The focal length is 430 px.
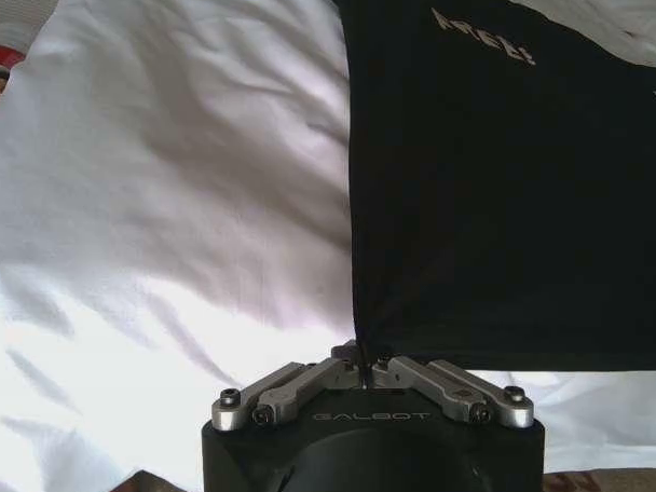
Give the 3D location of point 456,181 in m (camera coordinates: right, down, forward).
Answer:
(0.104, -0.052, 0.343)

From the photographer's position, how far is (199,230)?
9.06 inches

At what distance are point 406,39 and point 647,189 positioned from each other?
11.65 inches

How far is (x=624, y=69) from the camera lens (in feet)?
2.007

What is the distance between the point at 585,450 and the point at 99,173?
58.1cm

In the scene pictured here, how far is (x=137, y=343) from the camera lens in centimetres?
21.2

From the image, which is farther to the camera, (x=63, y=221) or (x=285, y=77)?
(x=285, y=77)

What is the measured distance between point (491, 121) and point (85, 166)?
34.5 cm

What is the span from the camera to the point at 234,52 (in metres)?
0.353

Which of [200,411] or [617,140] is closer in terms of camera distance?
[200,411]

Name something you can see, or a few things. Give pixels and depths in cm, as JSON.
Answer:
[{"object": "soft black short-sleeved T-shirt", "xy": [506, 195], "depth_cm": 34.6}]

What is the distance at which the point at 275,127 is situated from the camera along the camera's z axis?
30.6 cm

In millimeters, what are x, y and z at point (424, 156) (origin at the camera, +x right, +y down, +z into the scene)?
(79, -72, 346)

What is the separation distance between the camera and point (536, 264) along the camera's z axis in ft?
1.026

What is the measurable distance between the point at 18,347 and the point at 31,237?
52mm

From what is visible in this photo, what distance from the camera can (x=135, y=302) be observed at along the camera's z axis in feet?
0.694

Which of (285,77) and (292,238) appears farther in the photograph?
(285,77)

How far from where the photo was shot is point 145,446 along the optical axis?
237mm
